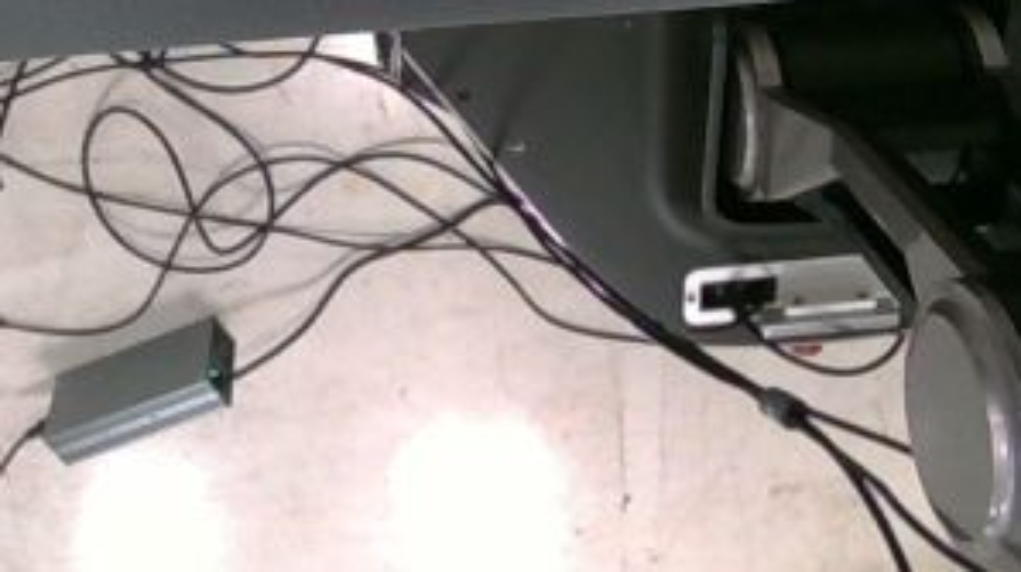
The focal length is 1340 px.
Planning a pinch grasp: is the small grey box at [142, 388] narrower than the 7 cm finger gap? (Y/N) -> N.
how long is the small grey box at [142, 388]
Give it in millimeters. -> 223
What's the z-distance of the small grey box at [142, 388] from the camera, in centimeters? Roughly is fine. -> 141
